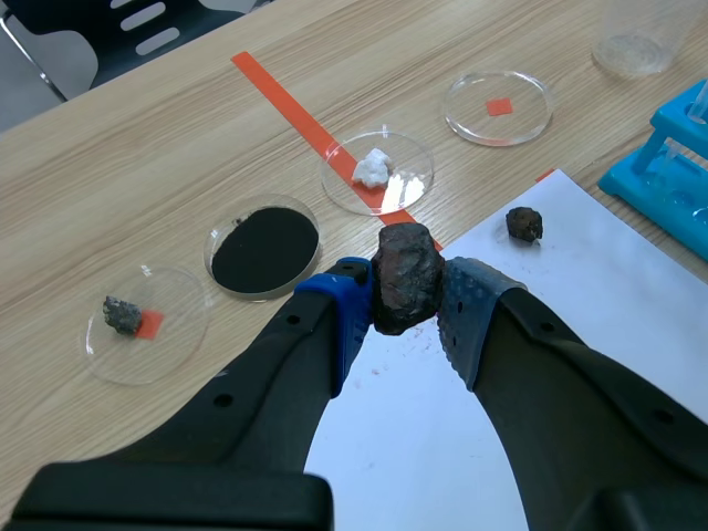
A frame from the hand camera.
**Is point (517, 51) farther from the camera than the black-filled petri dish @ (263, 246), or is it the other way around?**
point (517, 51)

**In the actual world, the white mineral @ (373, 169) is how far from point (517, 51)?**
21.1 centimeters

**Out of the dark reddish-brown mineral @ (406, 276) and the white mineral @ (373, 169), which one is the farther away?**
the white mineral

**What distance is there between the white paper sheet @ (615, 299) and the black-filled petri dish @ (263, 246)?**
24.9 centimeters

